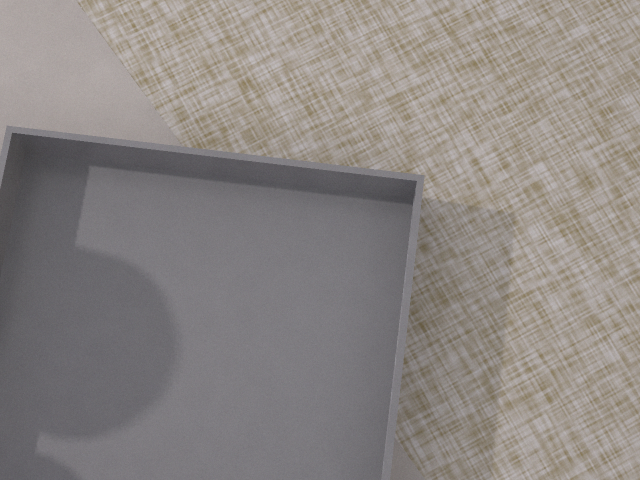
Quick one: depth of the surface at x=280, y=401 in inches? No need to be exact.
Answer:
21
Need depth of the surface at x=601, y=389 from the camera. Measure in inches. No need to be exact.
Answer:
21
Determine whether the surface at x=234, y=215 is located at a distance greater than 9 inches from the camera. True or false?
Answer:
true
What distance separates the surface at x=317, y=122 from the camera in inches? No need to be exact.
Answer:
23
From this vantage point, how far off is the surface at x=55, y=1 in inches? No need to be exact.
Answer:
23
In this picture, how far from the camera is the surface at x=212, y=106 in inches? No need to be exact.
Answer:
23
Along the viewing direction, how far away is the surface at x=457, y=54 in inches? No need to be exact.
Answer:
23
